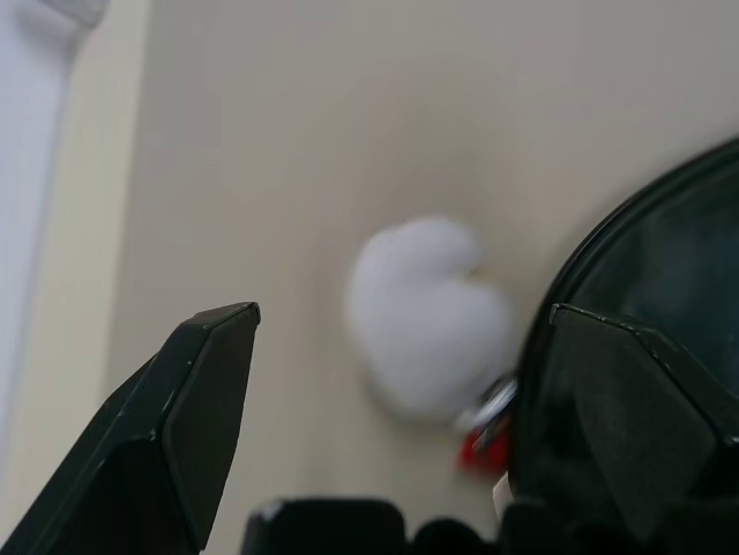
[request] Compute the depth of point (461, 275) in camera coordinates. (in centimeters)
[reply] From where the picture was taken, point (461, 275) is about 15.8 cm away.
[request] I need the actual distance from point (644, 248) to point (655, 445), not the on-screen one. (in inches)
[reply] The distance separating point (644, 248) and point (655, 445) is roughly 3.0 in.
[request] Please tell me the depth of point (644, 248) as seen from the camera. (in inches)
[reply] Point (644, 248) sits 5.1 in from the camera.
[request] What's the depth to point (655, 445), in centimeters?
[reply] Relative to the camera, point (655, 445) sits at a depth of 7.0 cm.
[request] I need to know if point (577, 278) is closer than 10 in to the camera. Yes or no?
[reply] yes
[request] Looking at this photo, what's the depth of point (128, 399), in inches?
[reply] Seen from the camera, point (128, 399) lies at a depth of 2.5 in.
